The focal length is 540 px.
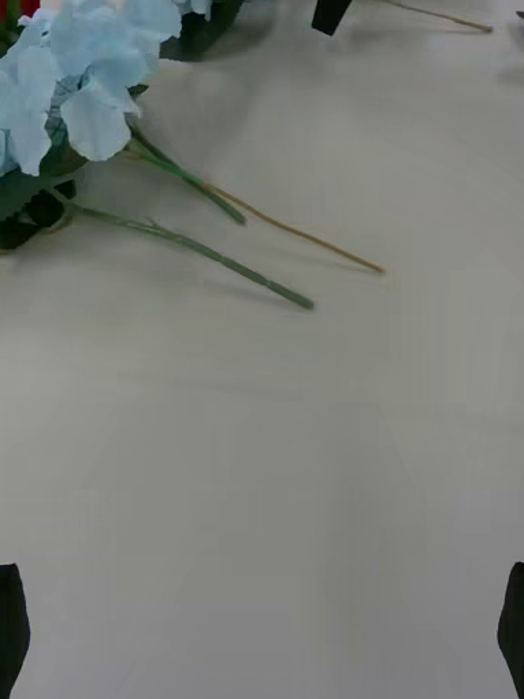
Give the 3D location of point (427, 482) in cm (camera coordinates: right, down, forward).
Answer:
(8.9, 7.1, 29.1)

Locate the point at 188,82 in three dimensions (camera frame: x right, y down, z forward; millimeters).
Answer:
(-62, -224, 435)

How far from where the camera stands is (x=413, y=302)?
0.343 meters

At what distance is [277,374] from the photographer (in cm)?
31.7

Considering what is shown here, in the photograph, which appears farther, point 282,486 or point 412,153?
point 412,153

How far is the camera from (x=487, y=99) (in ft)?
1.439

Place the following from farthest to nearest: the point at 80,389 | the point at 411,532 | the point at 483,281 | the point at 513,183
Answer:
the point at 513,183
the point at 483,281
the point at 80,389
the point at 411,532

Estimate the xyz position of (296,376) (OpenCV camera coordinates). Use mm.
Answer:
(20, 16, 316)

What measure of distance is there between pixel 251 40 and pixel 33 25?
0.240 metres

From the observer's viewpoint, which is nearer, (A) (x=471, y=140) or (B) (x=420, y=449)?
(B) (x=420, y=449)

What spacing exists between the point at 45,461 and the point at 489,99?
0.437 metres

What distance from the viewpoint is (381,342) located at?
0.329 m

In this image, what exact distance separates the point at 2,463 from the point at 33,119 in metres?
0.186

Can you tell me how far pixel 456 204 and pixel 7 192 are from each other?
298mm

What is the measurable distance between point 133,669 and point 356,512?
127mm

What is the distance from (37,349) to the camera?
1.050 ft

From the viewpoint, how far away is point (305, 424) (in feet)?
0.996

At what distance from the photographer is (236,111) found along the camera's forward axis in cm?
42.1

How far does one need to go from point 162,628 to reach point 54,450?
10.6 centimetres

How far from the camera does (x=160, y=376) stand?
314 millimetres

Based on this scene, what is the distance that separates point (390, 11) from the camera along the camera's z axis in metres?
0.493

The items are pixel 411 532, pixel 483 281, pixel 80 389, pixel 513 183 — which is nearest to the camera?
pixel 411 532

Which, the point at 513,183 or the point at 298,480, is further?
the point at 513,183
